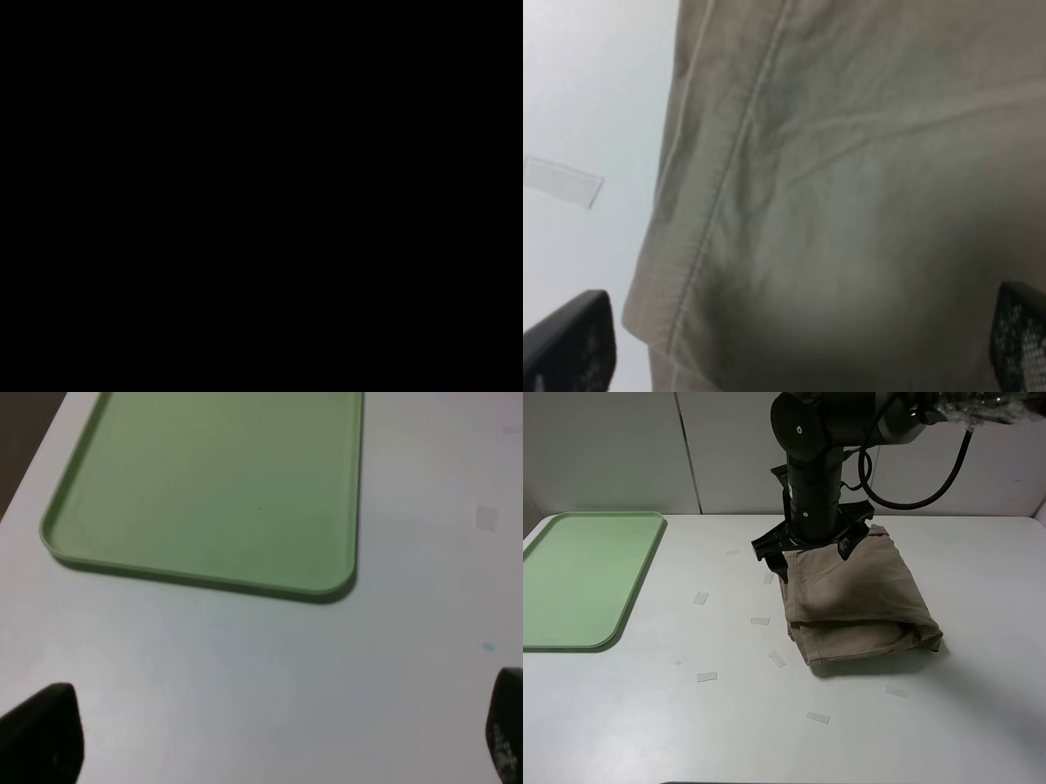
How far away does the cloth at (849, 163) sit from the point where this was shot (cm)? Format: JSON Answer: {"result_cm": 18.4}
For the log: distance between the cloth at (849, 163) and the spot at pixel (913, 94) (cm)? Format: JSON Answer: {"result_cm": 3.3}
Taking depth into account, what's the distance between the spot at pixel (915, 341) and the spot at pixel (726, 195) (cm)? Format: JSON Answer: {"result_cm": 9.4}
If you stretched a string from the spot at pixel (954, 241) straight to the spot at pixel (870, 220), how long would it be (cm)? Format: JSON Answer: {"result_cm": 3.3}
What is the distance between the spot at pixel (960, 100) and the spot at pixel (909, 136), measured point to point (cm)? Format: JSON Answer: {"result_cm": 2.1}
Along the viewing direction, how far away is the spot at pixel (909, 136) (cm)? Format: JSON Answer: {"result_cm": 18.1}
Camera-to-spot at pixel (960, 100) range (cm)? Format: JSON Answer: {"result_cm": 17.9}
Find the distance between the spot at pixel (954, 241) and the camera. Report lengths in cm. Format: JSON Answer: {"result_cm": 19.0}
